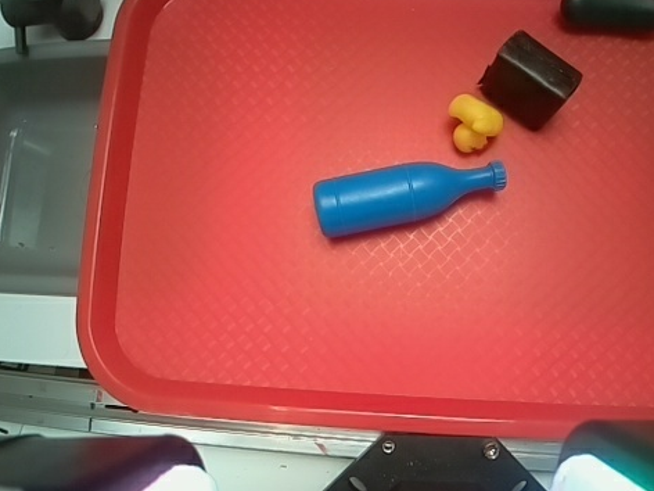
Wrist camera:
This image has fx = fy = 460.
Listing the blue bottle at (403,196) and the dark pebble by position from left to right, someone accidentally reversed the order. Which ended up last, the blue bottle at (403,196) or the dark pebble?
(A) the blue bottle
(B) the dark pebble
A
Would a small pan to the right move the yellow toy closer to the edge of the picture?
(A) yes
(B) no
B
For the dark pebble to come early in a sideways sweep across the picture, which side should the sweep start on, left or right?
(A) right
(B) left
A
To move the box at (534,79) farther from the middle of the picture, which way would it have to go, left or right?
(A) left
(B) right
B
